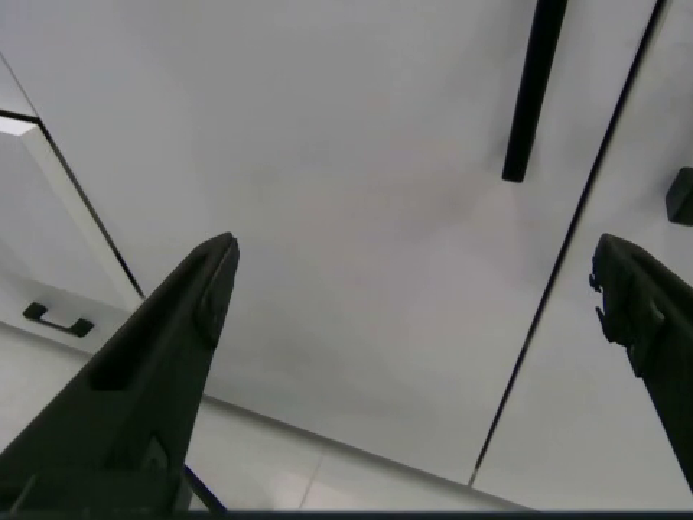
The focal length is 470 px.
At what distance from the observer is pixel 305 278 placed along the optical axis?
38.7 cm

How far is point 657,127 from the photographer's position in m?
0.198

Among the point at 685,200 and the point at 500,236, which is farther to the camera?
the point at 500,236

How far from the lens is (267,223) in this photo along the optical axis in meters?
0.355

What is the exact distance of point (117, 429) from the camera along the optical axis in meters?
0.070

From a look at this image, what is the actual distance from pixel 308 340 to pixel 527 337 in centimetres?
21.2

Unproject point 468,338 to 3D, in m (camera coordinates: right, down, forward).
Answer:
(0.094, 0.061, 0.356)

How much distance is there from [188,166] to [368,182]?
5.39 inches

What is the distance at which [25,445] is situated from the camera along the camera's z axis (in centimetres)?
6.9

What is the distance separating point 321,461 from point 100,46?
52.5 centimetres

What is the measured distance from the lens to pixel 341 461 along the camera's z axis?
619mm

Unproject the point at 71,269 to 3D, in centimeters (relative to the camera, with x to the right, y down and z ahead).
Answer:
(-29.6, 1.0, 53.5)

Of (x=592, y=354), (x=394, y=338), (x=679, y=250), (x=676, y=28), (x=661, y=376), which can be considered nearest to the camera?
(x=661, y=376)

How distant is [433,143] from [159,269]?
32.0cm

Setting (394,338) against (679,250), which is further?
(394,338)

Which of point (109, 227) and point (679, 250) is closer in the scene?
point (679, 250)

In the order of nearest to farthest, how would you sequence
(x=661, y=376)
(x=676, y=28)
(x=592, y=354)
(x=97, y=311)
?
1. (x=661, y=376)
2. (x=676, y=28)
3. (x=592, y=354)
4. (x=97, y=311)

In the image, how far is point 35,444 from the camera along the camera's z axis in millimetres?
69

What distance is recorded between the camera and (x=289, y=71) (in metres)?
0.256

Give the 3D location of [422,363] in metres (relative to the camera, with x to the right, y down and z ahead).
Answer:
(0.066, 0.089, 0.404)

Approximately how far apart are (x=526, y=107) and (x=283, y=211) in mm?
188

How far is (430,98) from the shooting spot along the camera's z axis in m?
0.235

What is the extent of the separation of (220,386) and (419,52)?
1.743ft
